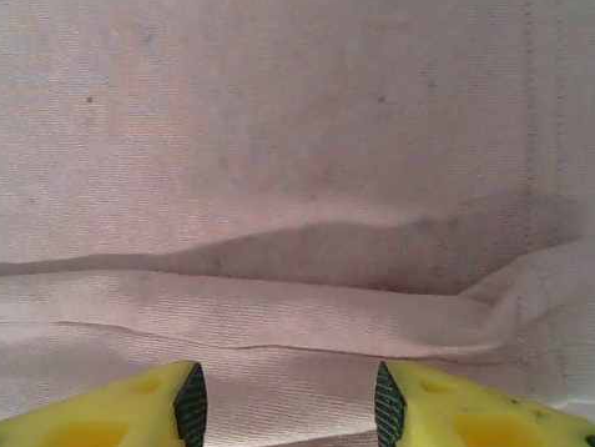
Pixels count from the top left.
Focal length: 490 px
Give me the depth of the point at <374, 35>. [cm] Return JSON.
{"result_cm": 12.2}

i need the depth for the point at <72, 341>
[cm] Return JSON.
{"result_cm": 15.3}

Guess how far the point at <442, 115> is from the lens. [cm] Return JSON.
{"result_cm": 12.4}

